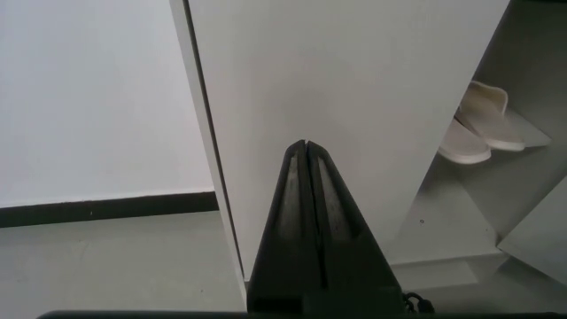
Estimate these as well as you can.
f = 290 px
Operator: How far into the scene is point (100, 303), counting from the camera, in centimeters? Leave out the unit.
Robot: 57.6
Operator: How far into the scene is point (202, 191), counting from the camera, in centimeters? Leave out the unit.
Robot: 69.7
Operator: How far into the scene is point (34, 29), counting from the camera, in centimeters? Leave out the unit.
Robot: 43.6
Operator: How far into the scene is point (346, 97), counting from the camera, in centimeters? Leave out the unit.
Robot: 24.2
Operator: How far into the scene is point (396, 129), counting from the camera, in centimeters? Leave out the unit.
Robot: 27.7
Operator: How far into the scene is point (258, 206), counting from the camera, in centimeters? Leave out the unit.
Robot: 30.6
